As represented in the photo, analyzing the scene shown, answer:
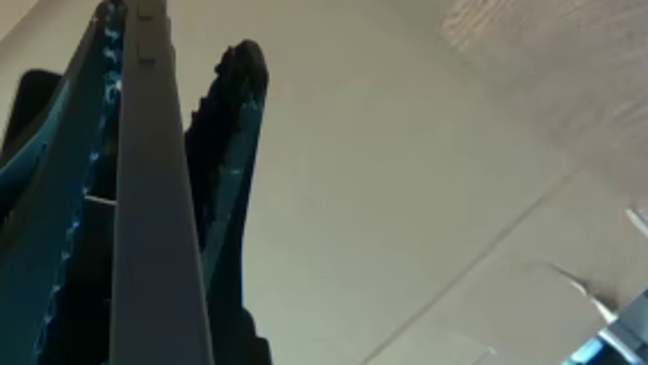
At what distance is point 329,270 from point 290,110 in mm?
209

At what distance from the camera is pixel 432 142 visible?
96.4cm

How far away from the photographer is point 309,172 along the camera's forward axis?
96.9 centimetres

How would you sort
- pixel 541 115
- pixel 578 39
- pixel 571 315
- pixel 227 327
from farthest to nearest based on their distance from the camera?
pixel 571 315 → pixel 541 115 → pixel 578 39 → pixel 227 327

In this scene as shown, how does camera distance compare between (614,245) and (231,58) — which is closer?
(231,58)

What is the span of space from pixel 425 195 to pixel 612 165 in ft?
0.706

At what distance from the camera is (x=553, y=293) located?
37.41 inches

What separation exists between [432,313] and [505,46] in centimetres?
35.2

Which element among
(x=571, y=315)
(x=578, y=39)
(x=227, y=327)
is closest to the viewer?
(x=227, y=327)

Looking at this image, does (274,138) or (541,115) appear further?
(274,138)

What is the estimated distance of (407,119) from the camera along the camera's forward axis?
96.6cm

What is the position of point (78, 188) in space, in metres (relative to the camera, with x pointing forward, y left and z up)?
(0.128, 0.044, -0.001)

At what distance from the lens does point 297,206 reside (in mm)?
968

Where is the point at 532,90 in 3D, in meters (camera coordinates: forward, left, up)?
(0.822, -0.210, 0.097)

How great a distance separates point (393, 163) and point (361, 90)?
0.100 meters

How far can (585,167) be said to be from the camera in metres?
0.926

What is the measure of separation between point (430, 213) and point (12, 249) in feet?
2.807

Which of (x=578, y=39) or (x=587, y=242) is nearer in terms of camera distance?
(x=578, y=39)

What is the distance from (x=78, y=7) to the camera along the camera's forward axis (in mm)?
953

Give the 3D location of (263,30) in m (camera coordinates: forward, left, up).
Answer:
(0.965, 0.080, 0.198)

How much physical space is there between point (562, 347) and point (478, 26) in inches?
16.00

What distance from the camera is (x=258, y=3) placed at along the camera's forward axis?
96.6cm

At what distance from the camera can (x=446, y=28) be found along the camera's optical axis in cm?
86.0
